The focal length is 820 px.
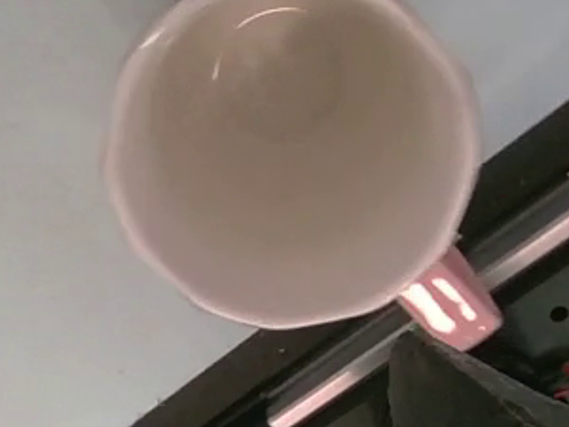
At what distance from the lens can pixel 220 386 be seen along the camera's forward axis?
1.116ft

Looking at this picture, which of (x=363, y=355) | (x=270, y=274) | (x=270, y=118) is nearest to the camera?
(x=270, y=274)

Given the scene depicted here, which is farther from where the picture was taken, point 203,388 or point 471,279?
point 203,388

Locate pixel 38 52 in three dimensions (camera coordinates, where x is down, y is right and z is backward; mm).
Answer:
(-58, -88, -286)

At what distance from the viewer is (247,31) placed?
0.919ft

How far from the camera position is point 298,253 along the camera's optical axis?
8.07 inches

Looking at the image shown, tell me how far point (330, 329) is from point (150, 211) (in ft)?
0.515

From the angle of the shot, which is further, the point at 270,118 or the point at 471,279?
the point at 270,118

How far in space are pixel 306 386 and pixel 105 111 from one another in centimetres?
13.5

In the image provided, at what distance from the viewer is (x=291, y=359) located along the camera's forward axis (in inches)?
13.34

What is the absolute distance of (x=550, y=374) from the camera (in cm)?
31.9

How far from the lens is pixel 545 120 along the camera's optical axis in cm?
30.0

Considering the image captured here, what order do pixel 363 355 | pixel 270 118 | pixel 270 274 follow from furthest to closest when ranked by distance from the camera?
1. pixel 363 355
2. pixel 270 118
3. pixel 270 274

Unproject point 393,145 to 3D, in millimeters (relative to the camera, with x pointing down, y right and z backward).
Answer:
(-16, 24, -198)

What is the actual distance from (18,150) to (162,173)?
0.413ft

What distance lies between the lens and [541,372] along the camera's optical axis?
0.317 meters

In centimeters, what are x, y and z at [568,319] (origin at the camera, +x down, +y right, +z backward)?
(3.9, 10.1, -31.6)

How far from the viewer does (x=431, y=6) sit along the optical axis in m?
0.286

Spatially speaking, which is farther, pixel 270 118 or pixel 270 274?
pixel 270 118

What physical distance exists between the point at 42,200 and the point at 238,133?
0.082 metres

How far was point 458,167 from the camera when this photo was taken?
0.188 meters

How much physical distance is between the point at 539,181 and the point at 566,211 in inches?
0.64

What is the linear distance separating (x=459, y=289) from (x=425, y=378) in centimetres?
8.2
